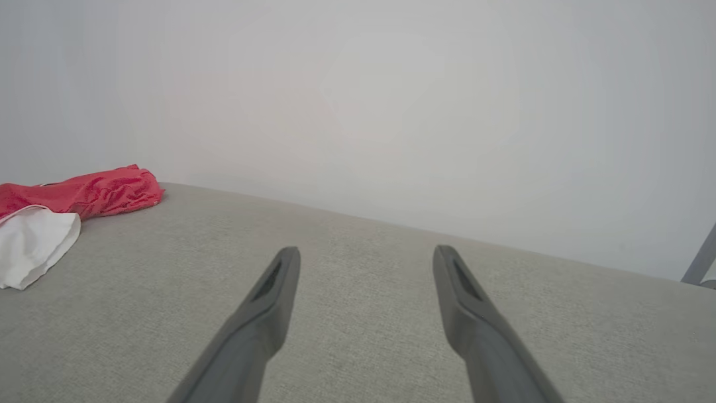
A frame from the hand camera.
[request] What's the camera's distance to the spot at pixel column 266, row 3? Tell me briefly.
[reply] Somewhere near 0.524 m.
[request] Which sits closer to the camera, the spot at pixel column 407, row 397 or the spot at pixel column 144, row 61, in this frame? Tell me briefly.
[reply] Looks like the spot at pixel column 407, row 397.
[request] what depth is the spot at pixel column 192, row 69 at
Tell me briefly.
[reply] Roughly 0.628 m from the viewpoint.
[request] Depth estimate for the spot at pixel column 273, row 172, please. Tell me briefly.
[reply] Roughly 0.668 m from the viewpoint.
[request] Work out how far the spot at pixel column 155, row 100 is from the camera's viewpoint. Tell me briefly.
[reply] Roughly 0.692 m from the viewpoint.
[request] What distance is the spot at pixel column 330, row 128 from the camera at? Tell me briefly.
[reply] 0.585 m.
[request] Give an estimate of the distance between the spot at pixel column 266, row 3 and the spot at pixel column 192, row 69. Tell me briefly.
[reply] Roughly 0.212 m in a straight line.
